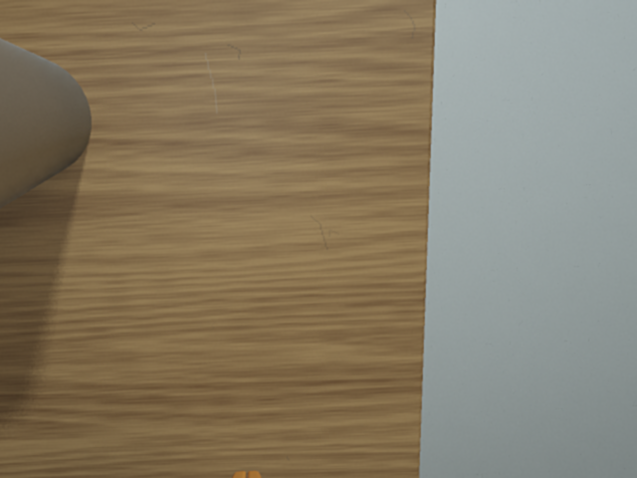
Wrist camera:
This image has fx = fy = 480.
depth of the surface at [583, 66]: 1064mm
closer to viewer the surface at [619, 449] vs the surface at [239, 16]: The surface at [239, 16]
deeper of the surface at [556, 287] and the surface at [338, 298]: The surface at [556, 287]
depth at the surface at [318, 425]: 274mm
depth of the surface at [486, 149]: 1094mm
